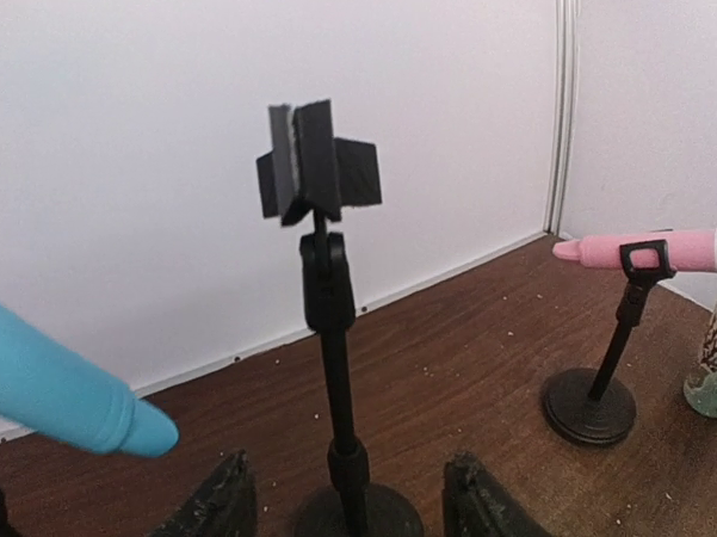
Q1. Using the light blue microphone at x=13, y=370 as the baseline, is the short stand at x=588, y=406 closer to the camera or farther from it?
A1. farther

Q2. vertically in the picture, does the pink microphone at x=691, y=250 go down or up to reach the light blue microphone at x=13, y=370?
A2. down

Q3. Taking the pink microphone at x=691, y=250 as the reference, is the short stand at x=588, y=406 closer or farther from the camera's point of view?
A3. farther

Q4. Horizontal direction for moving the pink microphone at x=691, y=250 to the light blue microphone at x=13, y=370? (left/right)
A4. left

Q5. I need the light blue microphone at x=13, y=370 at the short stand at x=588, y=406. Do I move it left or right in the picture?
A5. right

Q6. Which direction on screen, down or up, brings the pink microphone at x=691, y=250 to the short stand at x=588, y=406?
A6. down

